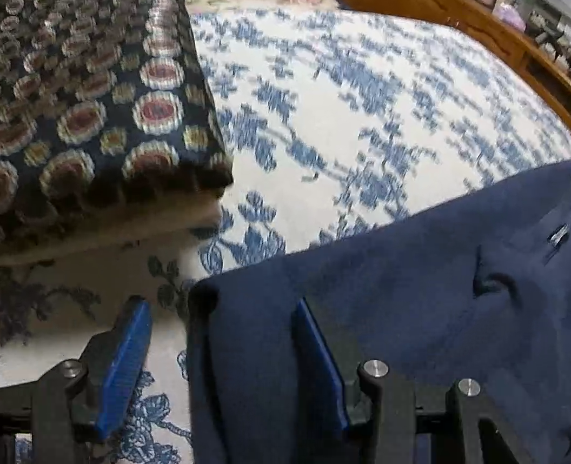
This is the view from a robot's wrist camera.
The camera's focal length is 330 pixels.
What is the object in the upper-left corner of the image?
It is a dark, cushion-like item covered with a pattern of round motifs.
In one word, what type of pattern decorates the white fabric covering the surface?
Floral
depth check: pixel x=287, y=355 vs the navy blue garment at x=418, y=303, which is farther
The navy blue garment at x=418, y=303
Give me the range from the camera to pixel x=276, y=208.
168 mm
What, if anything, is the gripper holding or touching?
The gripper appears to be touching the navy blue cloth with one of its fingers.
From the camera, how far is the point at x=39, y=103?
98 mm
